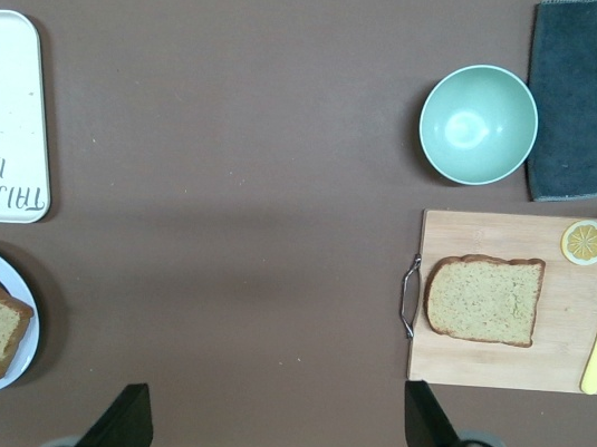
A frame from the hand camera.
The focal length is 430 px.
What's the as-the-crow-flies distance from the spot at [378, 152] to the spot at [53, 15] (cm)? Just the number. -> 45
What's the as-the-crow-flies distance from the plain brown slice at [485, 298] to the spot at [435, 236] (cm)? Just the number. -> 10
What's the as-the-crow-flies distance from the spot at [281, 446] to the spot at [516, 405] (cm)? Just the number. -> 34
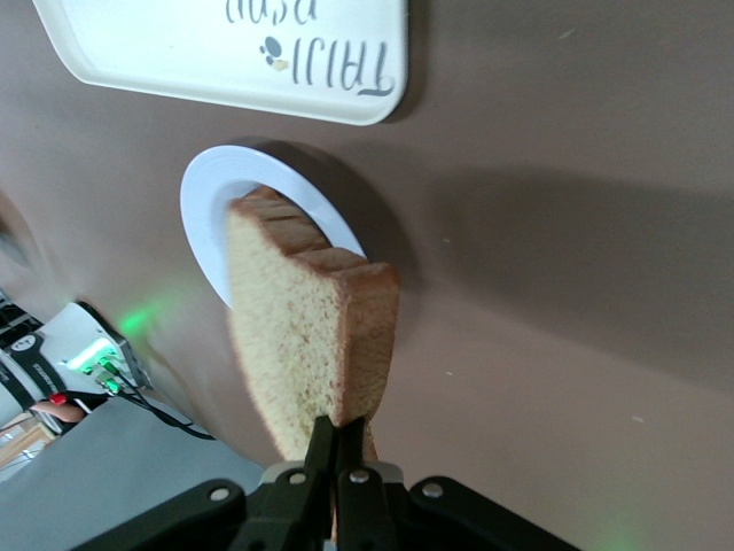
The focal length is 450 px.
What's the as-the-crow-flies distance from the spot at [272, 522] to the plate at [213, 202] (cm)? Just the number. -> 35
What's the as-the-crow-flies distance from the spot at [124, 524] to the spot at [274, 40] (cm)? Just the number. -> 29
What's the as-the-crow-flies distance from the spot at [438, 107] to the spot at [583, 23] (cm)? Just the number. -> 9
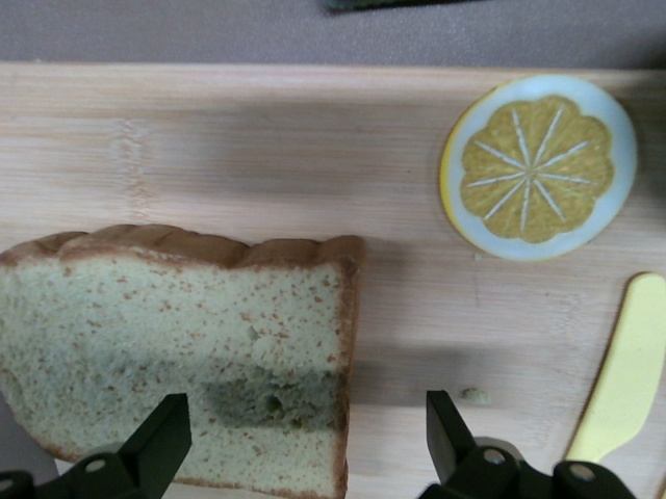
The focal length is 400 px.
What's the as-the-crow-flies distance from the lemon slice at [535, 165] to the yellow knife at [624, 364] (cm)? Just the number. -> 9
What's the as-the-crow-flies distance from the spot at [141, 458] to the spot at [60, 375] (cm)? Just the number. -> 7
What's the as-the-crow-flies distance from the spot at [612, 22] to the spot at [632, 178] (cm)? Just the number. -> 5
